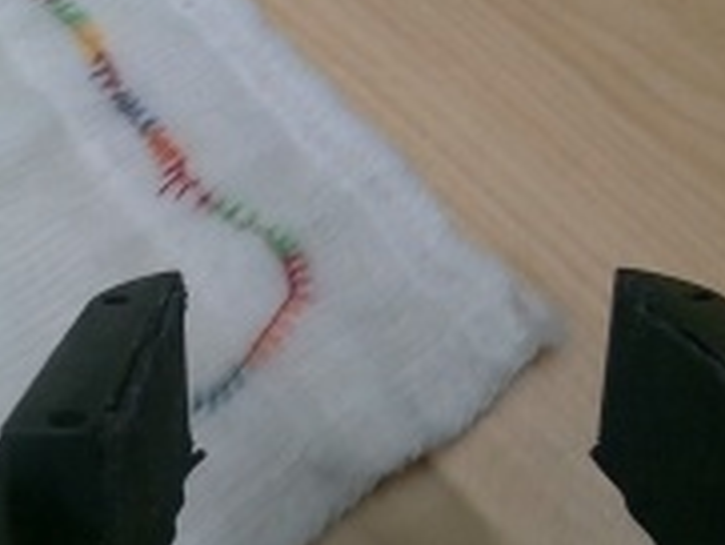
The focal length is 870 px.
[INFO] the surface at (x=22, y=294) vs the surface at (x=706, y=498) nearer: The surface at (x=706, y=498)
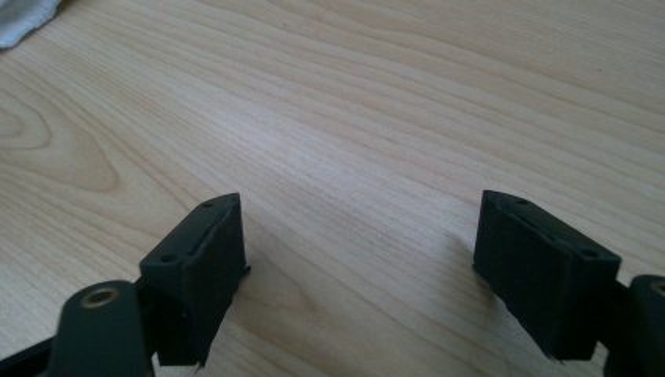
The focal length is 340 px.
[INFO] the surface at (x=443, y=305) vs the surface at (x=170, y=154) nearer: The surface at (x=443, y=305)
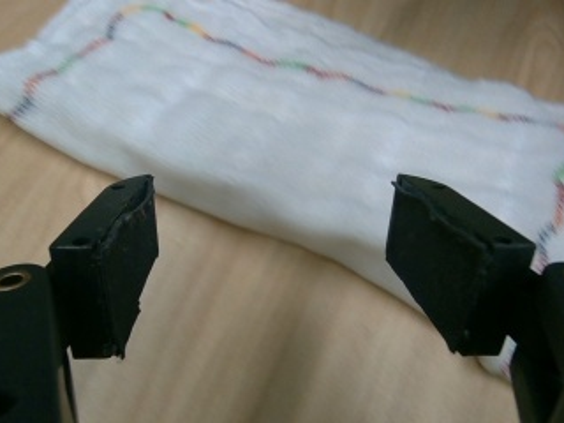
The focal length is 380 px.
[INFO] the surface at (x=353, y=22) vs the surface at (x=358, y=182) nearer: The surface at (x=358, y=182)
